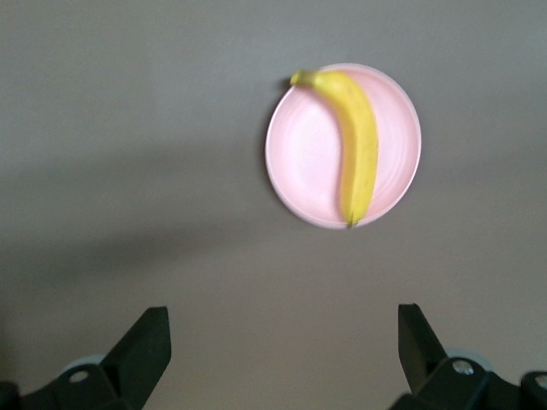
(1) Should the hand be moved left or right to match up with the banana @ (344, 95)? Tell me briefly.
Solution: I'm going with right.
(2) Say how far the tool tip is from the pink plate @ (304, 141). (Unit: centimeters) Tell me briefly.
Solution: Roughly 32.7 cm.
(3) Depth reading at the banana @ (344, 95)? (Unit: centimeters) Tell me briefly.
Solution: Roughly 44.1 cm.
